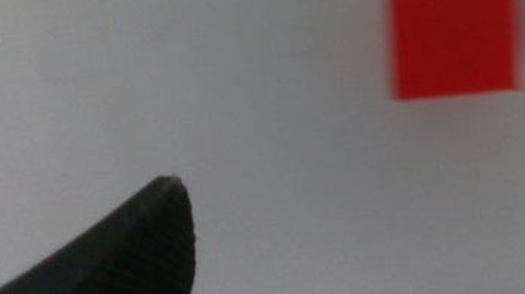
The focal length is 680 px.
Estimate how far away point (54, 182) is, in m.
0.314
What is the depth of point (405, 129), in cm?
30.5
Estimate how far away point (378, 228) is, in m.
0.306
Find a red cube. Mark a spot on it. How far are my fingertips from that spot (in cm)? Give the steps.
Where the fingertips would meet: at (393, 231), depth ≈ 11.9 cm
Red cube: at (452, 30), depth ≈ 25.1 cm
Forward = object depth − fingertip depth = 25.1 − 11.9 = 13.2 cm
Right of the fingertips ≈ 3.0 cm
Down from the fingertips ≈ -3.9 cm
Straight-line distance = √(forward² + right² + down²) = √(13.2² + 3.0² + (-3.9)²) = 14.1 cm
